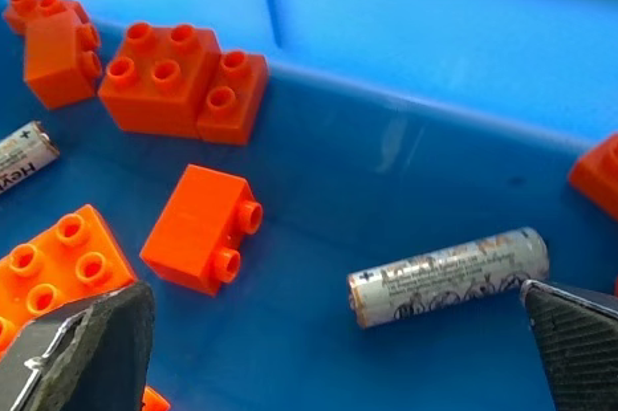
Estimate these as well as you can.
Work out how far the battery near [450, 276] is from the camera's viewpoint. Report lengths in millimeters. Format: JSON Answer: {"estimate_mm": 124}
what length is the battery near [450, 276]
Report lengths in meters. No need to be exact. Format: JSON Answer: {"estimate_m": 0.05}
